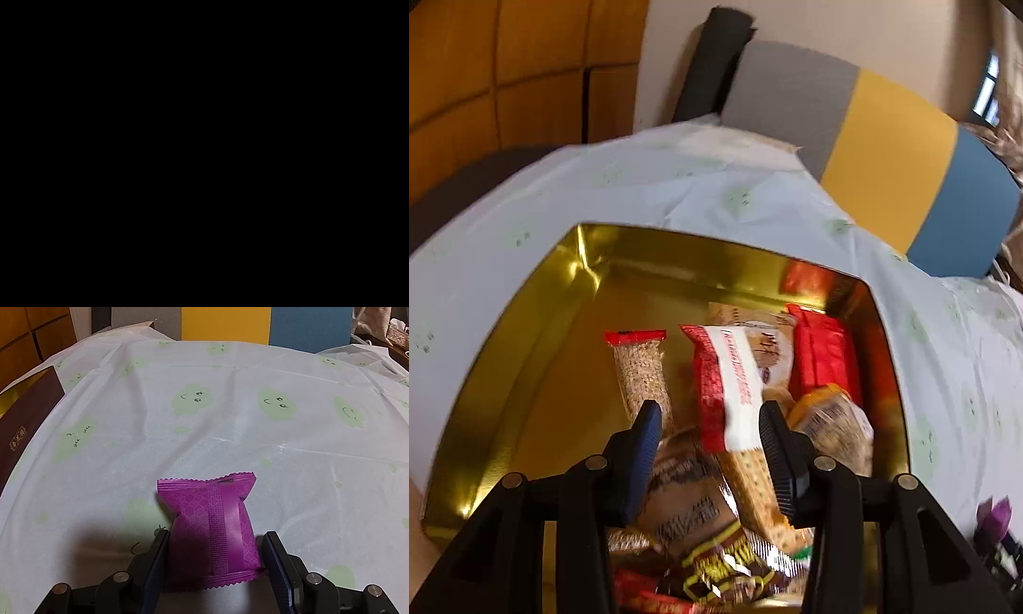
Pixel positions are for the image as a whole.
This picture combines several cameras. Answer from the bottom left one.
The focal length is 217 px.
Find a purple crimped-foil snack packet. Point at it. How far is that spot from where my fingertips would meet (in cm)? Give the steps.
Where the fingertips would meet: at (217, 538), depth ≈ 12.9 cm
Purple crimped-foil snack packet: at (214, 515), depth ≈ 10.3 cm
Forward = object depth − fingertip depth = 10.3 − 12.9 = -2.6 cm
Right of the fingertips ≈ -0.2 cm
Down from the fingertips ≈ -1.9 cm
Distance = √(forward² + right² + down²) = √((-2.6)² + (-0.2)² + (-1.9)²) = 3.2 cm
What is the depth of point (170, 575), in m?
0.097
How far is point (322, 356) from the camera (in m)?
0.345
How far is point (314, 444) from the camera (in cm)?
18.0
